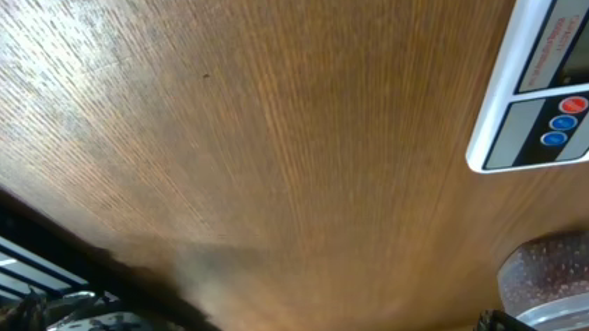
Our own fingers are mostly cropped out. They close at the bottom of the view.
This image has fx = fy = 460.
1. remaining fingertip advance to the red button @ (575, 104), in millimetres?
138 millimetres in the pointing direction.
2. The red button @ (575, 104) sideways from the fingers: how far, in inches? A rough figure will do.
It comes to 6 inches right.
